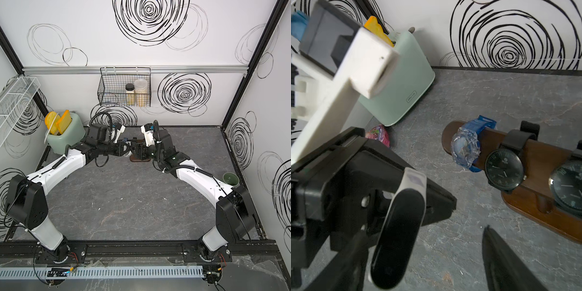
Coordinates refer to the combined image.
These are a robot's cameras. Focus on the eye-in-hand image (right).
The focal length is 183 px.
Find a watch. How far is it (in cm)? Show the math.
Location: (398, 230)
Opposite edges: (383, 224), (417, 236)
Apparent size = sqrt((417 - 383)^2 + (236 - 224)^2) = 36 px
Real size: about 1.8 cm
Depth = focal length * real size / apparent size = 183 * 1.8 / 36 = 9.2 cm
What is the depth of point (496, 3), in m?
0.40
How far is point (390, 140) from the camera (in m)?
0.55
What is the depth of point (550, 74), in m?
0.40
